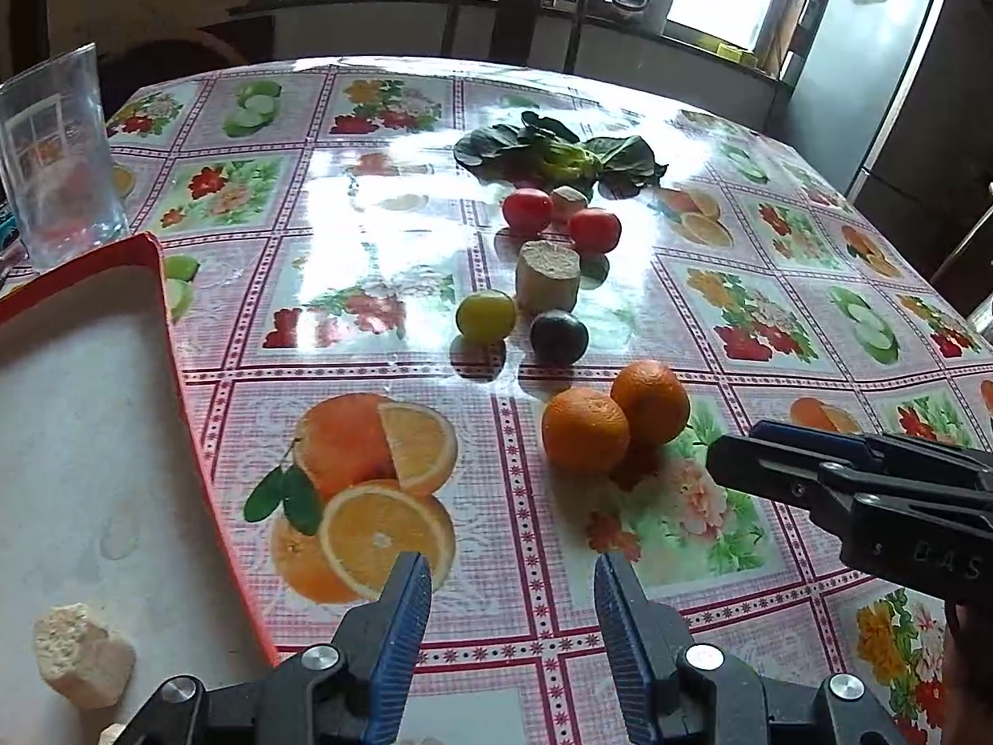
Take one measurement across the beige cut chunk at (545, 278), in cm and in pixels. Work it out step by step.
Physical span ≈ 3.2 cm
Edge pixels: (515, 278), (579, 278)
Apparent span = 579 − 515 = 64 px
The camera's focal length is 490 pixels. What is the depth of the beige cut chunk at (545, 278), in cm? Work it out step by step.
Depth = focal length × physical span ÷ apparent span = 490 × 3.2 ÷ 64 = 24.5 cm
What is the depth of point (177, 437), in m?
0.168
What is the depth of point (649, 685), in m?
0.072
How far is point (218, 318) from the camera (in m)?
0.214
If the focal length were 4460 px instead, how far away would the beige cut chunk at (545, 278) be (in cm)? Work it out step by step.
Depth = focal length × physical span ÷ apparent span = 4460 × 3.2 ÷ 64 = 223.0 cm
